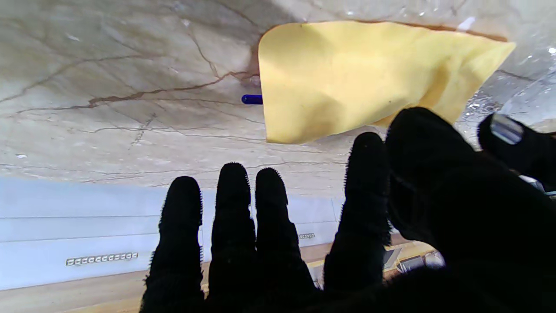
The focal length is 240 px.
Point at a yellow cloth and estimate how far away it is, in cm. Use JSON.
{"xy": [350, 71], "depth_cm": 12.9}
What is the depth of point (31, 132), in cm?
17.8
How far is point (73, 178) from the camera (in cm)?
28.4
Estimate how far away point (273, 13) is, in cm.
10.2
